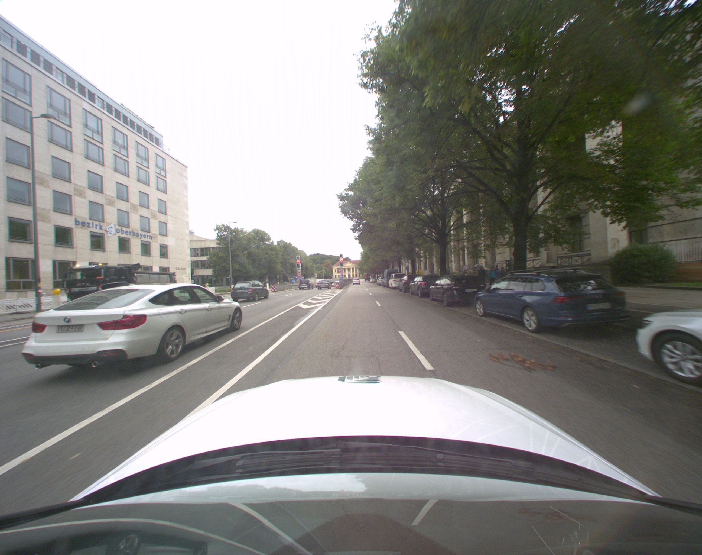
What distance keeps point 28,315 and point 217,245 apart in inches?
2657

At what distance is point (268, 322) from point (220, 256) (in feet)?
196

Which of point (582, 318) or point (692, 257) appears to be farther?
point (692, 257)

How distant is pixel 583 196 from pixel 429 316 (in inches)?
282

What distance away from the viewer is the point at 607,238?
1585cm

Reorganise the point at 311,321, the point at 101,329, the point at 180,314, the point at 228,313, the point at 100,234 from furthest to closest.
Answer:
1. the point at 100,234
2. the point at 311,321
3. the point at 228,313
4. the point at 180,314
5. the point at 101,329

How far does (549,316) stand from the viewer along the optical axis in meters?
5.94

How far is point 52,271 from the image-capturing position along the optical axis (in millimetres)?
22702

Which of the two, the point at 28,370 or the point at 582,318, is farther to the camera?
the point at 582,318

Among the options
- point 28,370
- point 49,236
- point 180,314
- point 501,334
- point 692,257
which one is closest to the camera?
point 28,370

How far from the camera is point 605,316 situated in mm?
5535

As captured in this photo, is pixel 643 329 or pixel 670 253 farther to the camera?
pixel 670 253

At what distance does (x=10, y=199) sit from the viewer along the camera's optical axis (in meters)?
20.2

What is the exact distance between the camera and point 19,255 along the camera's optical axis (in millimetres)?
20481

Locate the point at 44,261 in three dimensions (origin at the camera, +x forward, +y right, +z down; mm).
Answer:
(22153, -26238, -1191)

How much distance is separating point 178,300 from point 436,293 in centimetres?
1181

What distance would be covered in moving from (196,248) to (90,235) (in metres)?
53.8

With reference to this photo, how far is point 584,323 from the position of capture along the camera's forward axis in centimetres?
564

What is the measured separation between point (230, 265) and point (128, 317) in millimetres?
54843

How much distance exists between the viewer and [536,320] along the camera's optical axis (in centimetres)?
632

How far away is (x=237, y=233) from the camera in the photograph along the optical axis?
217 ft

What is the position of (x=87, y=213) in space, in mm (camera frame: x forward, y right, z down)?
(25858, -26412, -6030)

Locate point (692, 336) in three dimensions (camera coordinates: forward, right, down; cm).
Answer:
(330, 423, 75)
